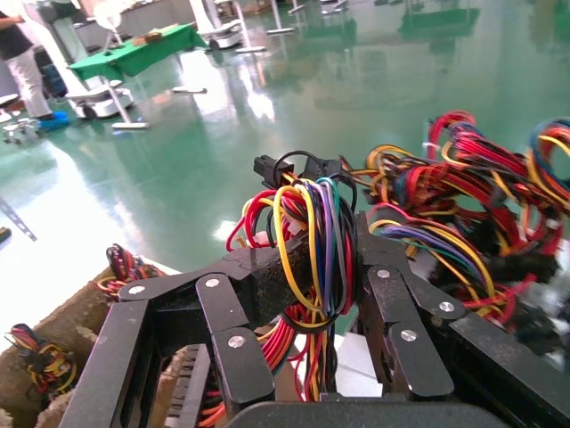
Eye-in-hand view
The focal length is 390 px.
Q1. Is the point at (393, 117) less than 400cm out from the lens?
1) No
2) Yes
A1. 2) Yes

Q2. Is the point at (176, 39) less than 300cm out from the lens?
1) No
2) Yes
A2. 1) No

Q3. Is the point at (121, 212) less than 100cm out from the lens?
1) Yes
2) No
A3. 2) No

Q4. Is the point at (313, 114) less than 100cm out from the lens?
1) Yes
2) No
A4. 2) No

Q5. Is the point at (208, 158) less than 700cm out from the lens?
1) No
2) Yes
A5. 2) Yes

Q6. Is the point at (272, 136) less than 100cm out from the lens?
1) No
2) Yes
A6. 1) No

